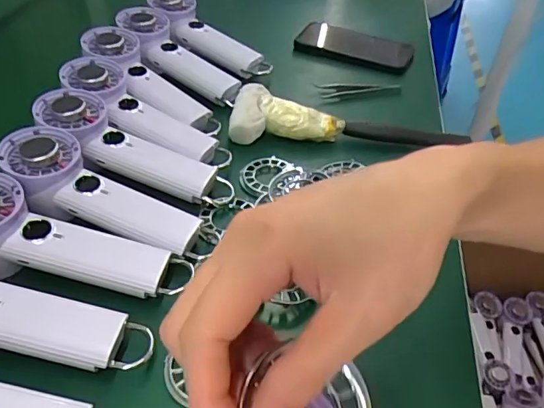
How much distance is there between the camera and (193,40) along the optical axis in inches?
25.48

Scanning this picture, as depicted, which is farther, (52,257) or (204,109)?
(204,109)

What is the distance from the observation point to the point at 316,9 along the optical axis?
106.1cm

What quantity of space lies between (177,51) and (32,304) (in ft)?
1.22

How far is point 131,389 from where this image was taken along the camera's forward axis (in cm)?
31.9

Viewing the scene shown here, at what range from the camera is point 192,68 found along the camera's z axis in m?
0.60

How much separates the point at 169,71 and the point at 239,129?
0.16m

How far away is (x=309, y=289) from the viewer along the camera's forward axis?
17.8 centimetres

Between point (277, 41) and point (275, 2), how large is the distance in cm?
8.6

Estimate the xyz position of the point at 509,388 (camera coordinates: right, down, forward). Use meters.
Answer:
(0.480, 0.374, 0.987)

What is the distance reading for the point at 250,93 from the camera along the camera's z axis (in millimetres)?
535

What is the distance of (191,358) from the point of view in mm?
164

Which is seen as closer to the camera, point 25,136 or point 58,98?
point 25,136

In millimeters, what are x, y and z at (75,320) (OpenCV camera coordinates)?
(-131, 78, 320)

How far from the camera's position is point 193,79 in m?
0.61

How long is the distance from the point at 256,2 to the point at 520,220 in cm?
88.2

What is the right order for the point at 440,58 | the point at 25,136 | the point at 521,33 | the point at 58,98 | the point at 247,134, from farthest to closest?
the point at 440,58, the point at 521,33, the point at 247,134, the point at 58,98, the point at 25,136

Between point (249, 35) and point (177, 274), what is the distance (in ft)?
2.58

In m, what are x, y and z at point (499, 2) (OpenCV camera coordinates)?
(1.108, -0.981, 2.376)

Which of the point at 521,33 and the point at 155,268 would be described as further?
the point at 521,33

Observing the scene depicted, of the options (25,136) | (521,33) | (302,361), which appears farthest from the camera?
(521,33)

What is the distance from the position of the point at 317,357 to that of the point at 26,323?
0.22 meters

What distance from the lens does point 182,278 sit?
1.239ft
